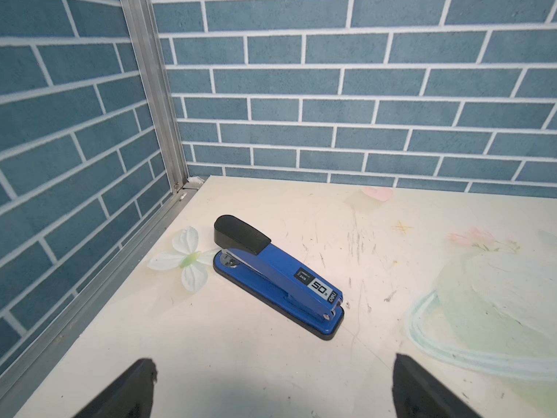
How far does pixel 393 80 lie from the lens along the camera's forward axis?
1.299 feet

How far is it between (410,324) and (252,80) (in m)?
0.40

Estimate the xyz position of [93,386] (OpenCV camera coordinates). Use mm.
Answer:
(-147, 131, 185)

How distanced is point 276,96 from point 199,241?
26.6cm

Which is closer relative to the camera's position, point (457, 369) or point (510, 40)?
point (457, 369)

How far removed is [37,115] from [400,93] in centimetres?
47.5

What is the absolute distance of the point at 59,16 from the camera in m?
0.27

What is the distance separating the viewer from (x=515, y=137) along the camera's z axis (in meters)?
0.41

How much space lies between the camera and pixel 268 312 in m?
0.24

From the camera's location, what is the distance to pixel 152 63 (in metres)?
0.41

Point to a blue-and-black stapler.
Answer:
(275, 279)

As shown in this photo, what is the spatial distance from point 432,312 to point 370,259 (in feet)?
0.26

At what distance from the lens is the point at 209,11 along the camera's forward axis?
1.271ft

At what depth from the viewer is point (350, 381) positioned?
19.0 cm

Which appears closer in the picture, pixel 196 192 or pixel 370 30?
pixel 370 30

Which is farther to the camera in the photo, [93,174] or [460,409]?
[93,174]

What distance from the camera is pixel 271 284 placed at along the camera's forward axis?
25.1cm

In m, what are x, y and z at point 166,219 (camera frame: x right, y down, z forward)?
(-0.183, 0.018, 0.397)
